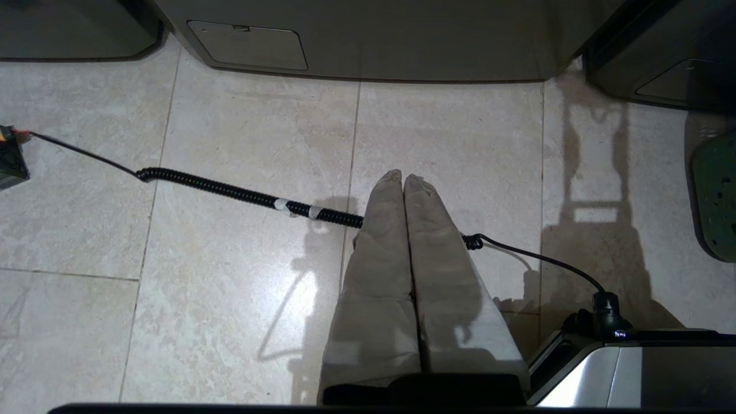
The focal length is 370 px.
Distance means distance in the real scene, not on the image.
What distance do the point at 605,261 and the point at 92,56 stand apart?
95.3 centimetres

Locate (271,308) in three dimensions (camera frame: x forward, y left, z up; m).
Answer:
(0.631, 0.162, -0.162)

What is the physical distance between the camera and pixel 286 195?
657mm

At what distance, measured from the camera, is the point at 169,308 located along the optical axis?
634 mm

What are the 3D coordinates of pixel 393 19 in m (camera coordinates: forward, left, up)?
(0.503, -0.033, 0.254)

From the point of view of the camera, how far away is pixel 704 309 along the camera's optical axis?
0.63 m

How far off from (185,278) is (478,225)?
505 millimetres

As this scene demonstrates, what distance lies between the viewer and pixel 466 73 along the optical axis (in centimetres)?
63.7

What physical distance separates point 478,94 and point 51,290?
81.9 centimetres

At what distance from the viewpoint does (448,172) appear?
0.67 m

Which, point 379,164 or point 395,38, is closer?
point 395,38

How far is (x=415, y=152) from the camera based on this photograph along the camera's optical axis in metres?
0.67

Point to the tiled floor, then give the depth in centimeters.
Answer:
(230, 299), 63.3 centimeters

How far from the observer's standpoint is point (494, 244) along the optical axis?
0.65 metres

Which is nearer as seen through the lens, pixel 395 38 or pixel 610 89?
pixel 395 38

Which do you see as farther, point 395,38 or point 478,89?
point 478,89

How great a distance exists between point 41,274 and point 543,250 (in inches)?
33.84

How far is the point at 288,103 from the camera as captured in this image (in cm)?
68.1
